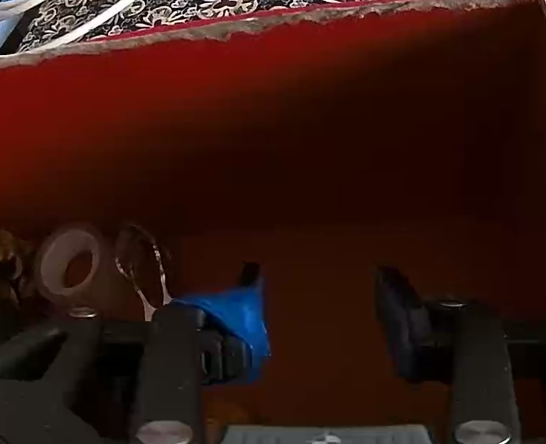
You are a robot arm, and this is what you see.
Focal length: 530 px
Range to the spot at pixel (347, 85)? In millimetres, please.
~168 millimetres.
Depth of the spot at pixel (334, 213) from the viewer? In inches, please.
~9.3 inches.
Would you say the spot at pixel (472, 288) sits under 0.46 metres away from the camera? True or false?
True.
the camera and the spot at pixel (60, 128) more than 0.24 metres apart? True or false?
False.
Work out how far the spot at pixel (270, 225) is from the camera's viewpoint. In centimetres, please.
~25.0 centimetres.
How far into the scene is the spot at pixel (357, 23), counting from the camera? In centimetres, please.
~14.4 centimetres.
